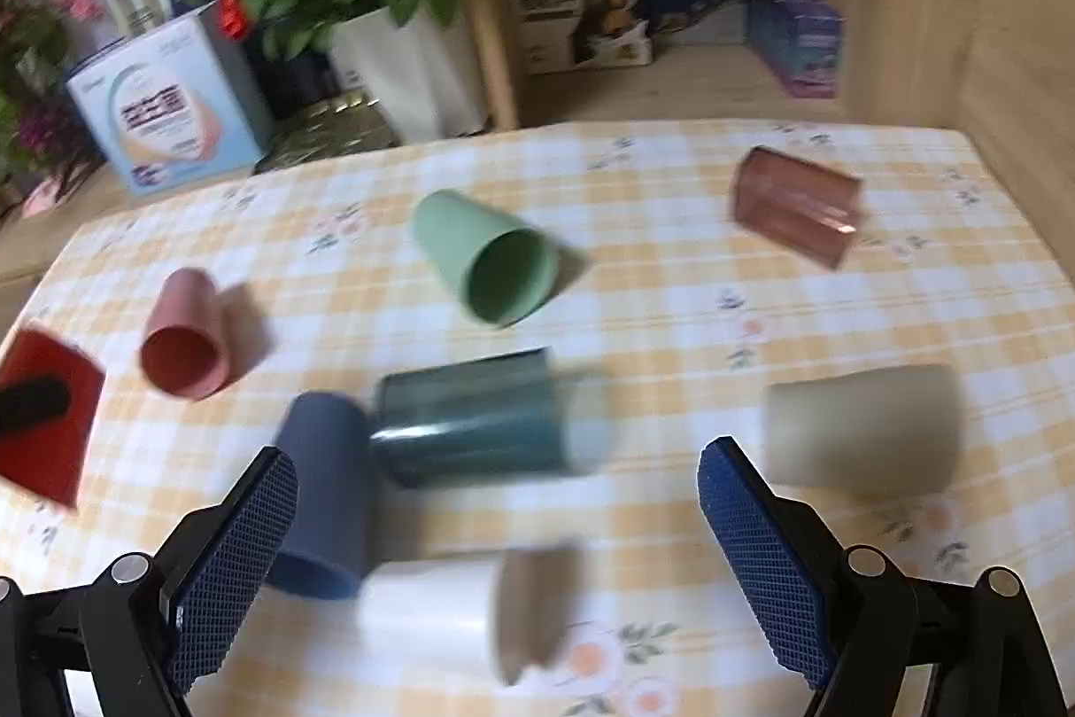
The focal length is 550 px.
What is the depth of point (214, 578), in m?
0.075
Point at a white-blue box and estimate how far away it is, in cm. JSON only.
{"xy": [174, 111], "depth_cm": 63.3}
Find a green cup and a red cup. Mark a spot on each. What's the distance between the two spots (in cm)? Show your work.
Green cup: pixel (499, 267), depth ≈ 39.3 cm
Red cup: pixel (184, 354), depth ≈ 39.6 cm
Difference across the image ≈ 26.5 cm
Depth difference = 39.6 - 39.3 = 0.3 cm
Straight-line distance = sqrt(difference across the image^2 + depth difference^2) = sqrt(26.5^2 + 0.3^2) = 26.5 cm
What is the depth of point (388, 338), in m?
0.390
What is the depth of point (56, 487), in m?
0.156
